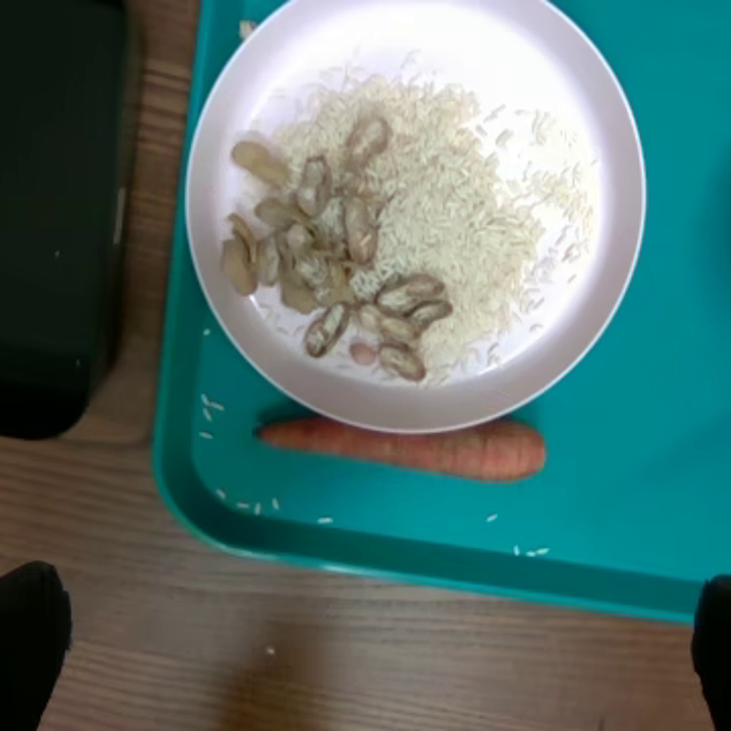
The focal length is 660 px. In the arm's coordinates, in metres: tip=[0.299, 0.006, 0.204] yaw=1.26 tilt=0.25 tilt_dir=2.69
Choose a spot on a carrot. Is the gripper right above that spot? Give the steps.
Carrot: pixel (492, 453)
Spot straight below the gripper: (365, 350)
Error right in the image ≈ 0.055 m
Error up in the image ≈ -0.043 m
Image right, in the arm's axes = (cos(yaw), sin(yaw)) = (cos(1.26), sin(1.26)) = (0.306, 0.952)
Image up, in the arm's axes = (-sin(yaw), cos(yaw)) = (-0.952, 0.306)
Move = error right × image right + error up × image up = 0.055 × (0.306, 0.952) + (-0.043) × (-0.952, 0.306) = (0.058, 0.039) m
Target = tip + move = (0.299, 0.006) + (0.058, 0.039) = (0.357, 0.045) m
Distance to move = √(0.058² + 0.039²) = 0.070 m
Lined up (within 0.02 m)? 0.070 ≥ 0.02, so no
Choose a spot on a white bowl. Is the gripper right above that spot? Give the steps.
White bowl: pixel (500, 47)
Spot straight below the gripper: (365, 350)
Error right in the image ≈ 0.054 m
Error up in the image ≈ 0.125 m
Image right, in the arm's axes = (cos(yaw), sin(yaw)) = (cos(1.26), sin(1.26)) = (0.306, 0.952)
Image up, in the arm's axes = (-sin(yaw), cos(yaw)) = (-0.952, 0.306)
Move = error right × image right + error up × image up = 0.054 × (0.306, 0.952) + 0.125 × (-0.952, 0.306) = (-0.102, 0.090) m
Target = tip + move = (0.299, 0.006) + (-0.102, 0.090) = (0.197, 0.096) m
Distance to move = √((-0.102)² + 0.090²) = 0.136 m
Lined up (within 0.02 m)? 0.136 ≥ 0.02, so no
